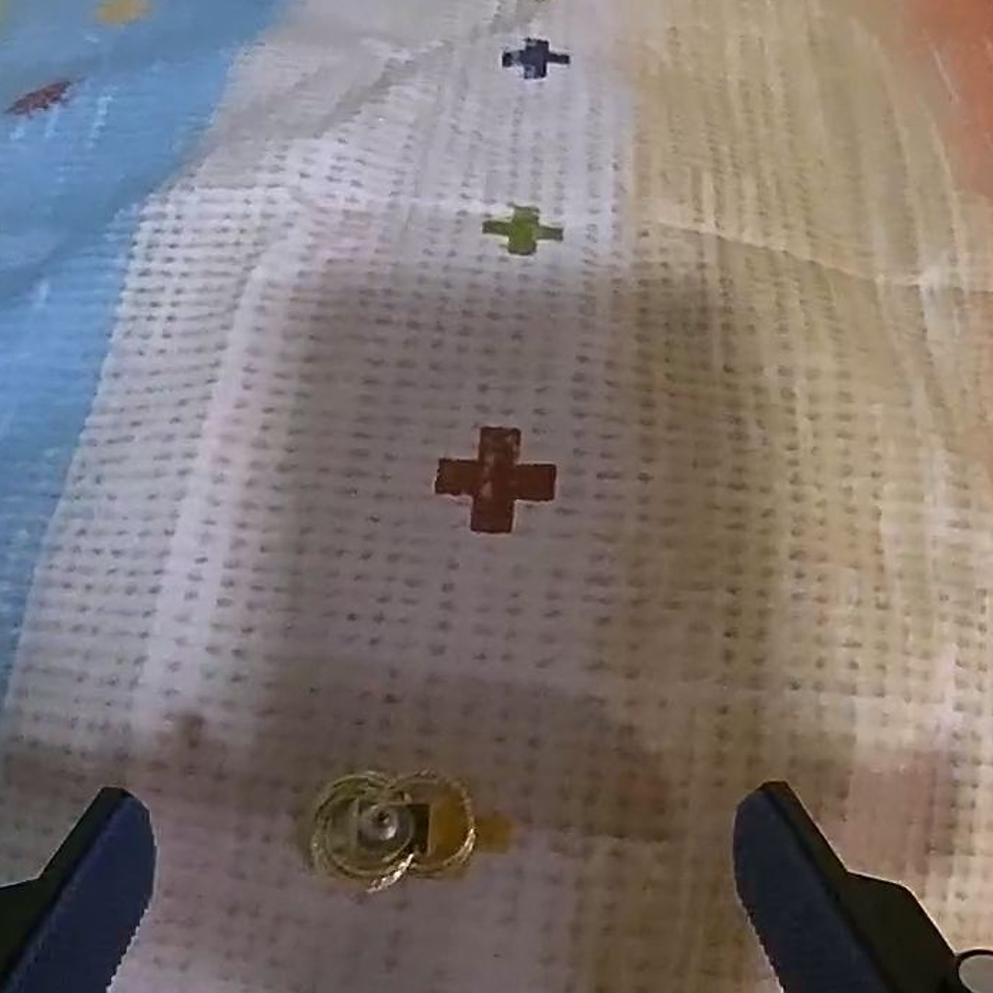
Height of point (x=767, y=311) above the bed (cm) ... 0.0
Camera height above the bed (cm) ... 13.4
